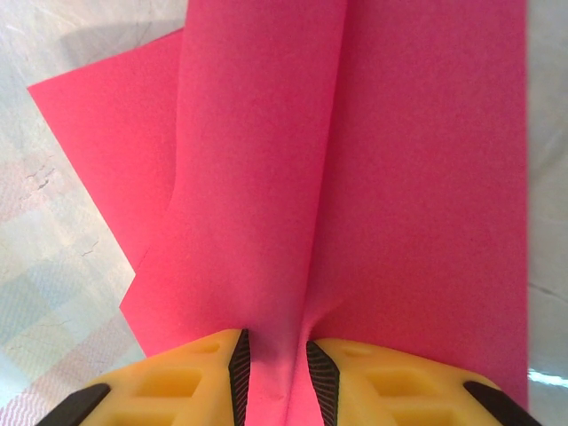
Depth reading at point [295, 223]? Report lengths in cm.
roughly 6.9 cm

Give the depth of point [212, 201] relative to the camera. Report lengths in cm.
roughly 7.4 cm

If I drew a straight line from point [295, 223] to point [173, 274], how long would it be? Report lengths in cm.
roughly 4.0 cm

Distance between point [287, 231] and point [168, 169] please
Report lengths in cm.
roughly 3.2 cm

Checking: how far is point [173, 274] from my camera right now? Report lengths in cm.
roughly 9.1 cm

How far would I have to move to get from point [212, 201] to point [211, 224] in a straight line? Report lengths in cm.
roughly 0.6 cm

Looking at this photo, what's the depth of point [225, 179]? Report lengths in cm.
roughly 7.0 cm

How much distance separates the camera from point [211, 224]? Report lengths in cm.
roughly 7.7 cm

